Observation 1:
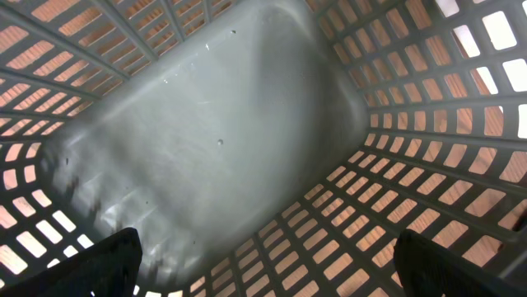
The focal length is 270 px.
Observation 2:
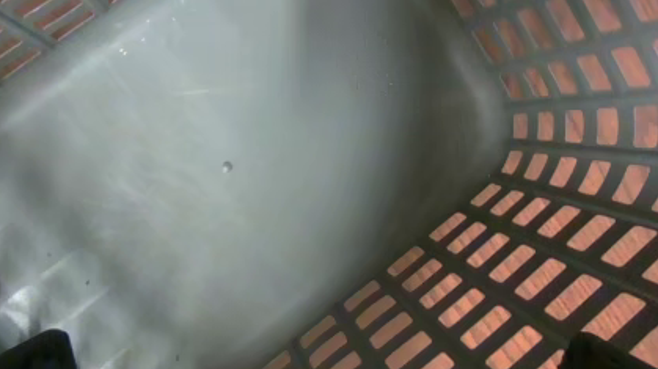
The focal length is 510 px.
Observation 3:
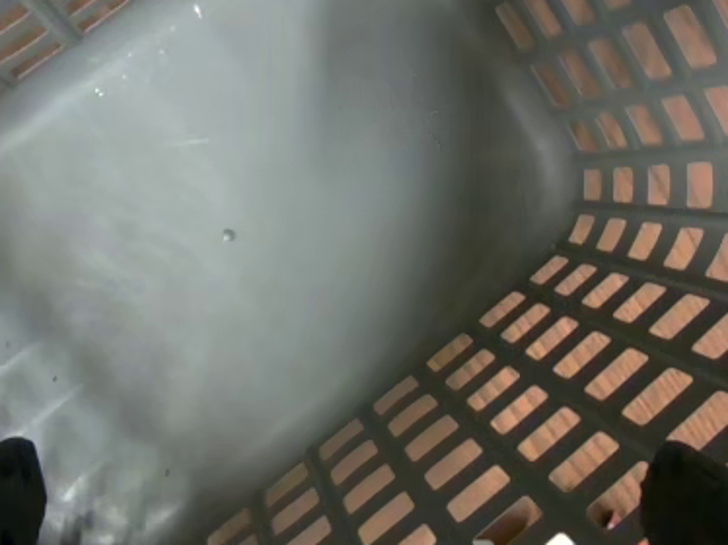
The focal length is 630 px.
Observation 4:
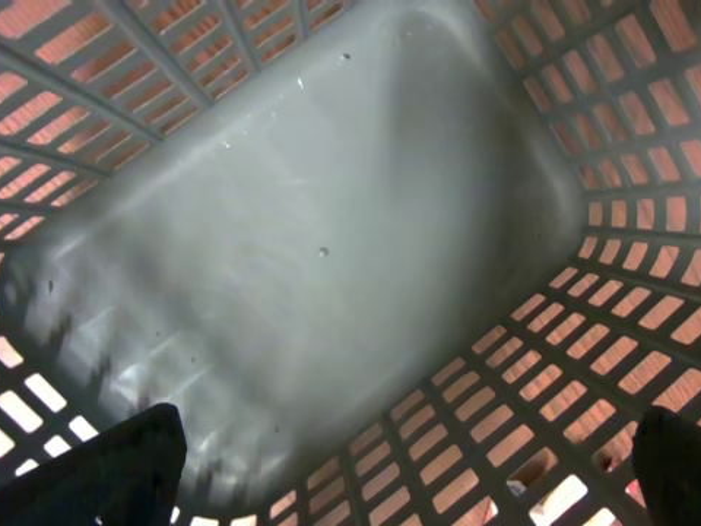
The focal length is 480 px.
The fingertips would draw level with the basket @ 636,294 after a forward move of 16 cm.
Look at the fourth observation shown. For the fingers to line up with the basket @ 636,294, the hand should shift 13 cm right.
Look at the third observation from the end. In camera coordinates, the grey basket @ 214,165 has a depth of 34 cm.
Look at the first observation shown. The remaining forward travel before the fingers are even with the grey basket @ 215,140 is 24 cm.
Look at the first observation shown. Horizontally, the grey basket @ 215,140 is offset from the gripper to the left.
